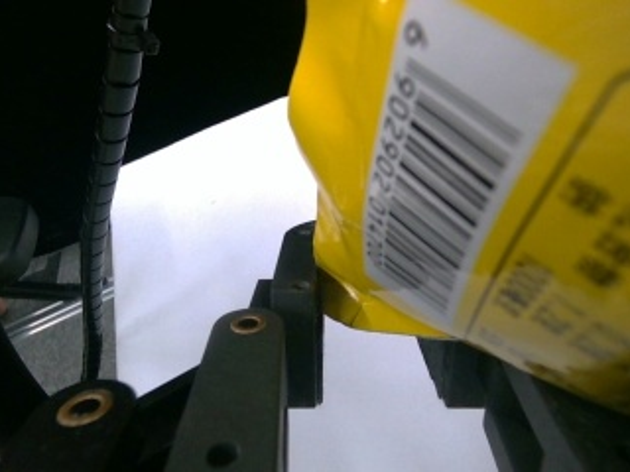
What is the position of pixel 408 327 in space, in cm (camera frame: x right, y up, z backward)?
(1.8, -1.7, -8.0)

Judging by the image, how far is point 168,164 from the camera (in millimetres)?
392

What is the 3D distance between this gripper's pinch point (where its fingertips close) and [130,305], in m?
0.230

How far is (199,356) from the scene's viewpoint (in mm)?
251

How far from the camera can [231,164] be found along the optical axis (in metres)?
0.367

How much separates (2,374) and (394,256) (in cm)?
36.9

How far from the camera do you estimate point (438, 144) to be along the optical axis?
0.050 metres

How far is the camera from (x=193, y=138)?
1.345ft

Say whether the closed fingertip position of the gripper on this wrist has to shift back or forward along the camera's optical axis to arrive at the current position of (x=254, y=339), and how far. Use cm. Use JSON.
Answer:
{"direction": "back", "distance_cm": 4.4}

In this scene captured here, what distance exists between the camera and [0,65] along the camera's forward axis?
79.6cm

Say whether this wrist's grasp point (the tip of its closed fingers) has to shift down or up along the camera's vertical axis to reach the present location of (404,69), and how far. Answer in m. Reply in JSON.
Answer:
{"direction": "up", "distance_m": 0.025}

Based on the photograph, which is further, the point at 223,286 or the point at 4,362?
the point at 4,362

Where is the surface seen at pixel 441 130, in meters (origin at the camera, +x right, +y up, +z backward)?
(0.015, 0.012, -0.048)

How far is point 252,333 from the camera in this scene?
7.0 cm

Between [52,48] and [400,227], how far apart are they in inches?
37.83

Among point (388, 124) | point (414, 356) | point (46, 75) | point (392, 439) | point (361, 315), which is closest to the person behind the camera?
point (388, 124)

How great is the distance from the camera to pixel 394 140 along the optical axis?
2.15 inches

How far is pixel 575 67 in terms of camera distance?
3.7 centimetres

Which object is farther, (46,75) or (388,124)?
(46,75)

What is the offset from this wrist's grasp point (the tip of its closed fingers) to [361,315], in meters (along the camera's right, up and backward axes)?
(-0.005, -0.010, 0.027)

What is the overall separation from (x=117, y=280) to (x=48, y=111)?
72.6 centimetres

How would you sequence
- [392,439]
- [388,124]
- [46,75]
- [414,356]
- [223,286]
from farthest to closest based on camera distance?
[46,75]
[223,286]
[414,356]
[392,439]
[388,124]

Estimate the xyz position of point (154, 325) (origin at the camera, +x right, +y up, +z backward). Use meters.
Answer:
(-0.101, -0.057, -0.275)

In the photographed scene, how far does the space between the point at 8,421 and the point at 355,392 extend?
11.84 inches

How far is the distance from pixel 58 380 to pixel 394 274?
4.119 ft

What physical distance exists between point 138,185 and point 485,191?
0.379 meters

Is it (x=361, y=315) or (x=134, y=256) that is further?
(x=134, y=256)
